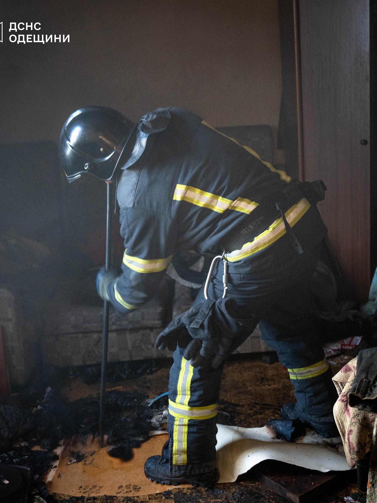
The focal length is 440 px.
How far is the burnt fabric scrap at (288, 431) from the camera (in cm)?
223.4
